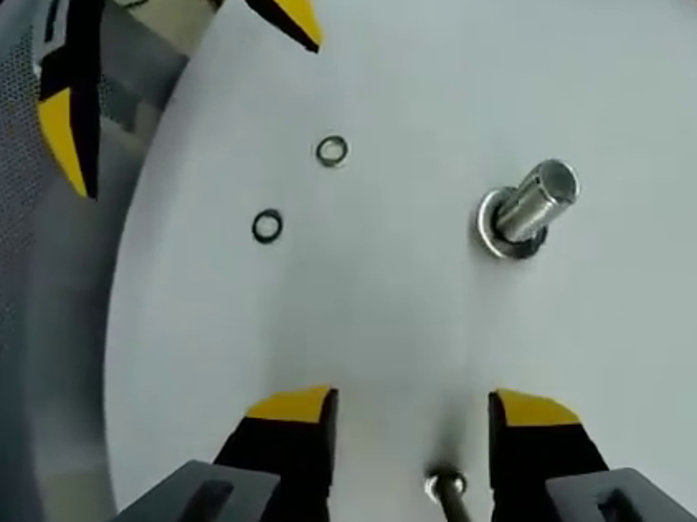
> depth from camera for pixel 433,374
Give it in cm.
16.1 centimetres.
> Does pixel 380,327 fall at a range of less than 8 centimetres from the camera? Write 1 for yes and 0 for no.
0
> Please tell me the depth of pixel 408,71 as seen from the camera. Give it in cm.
19.6 centimetres.
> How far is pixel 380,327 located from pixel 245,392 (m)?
0.080 metres.
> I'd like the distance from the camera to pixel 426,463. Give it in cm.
15.3 centimetres.
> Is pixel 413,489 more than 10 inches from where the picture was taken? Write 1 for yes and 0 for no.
0
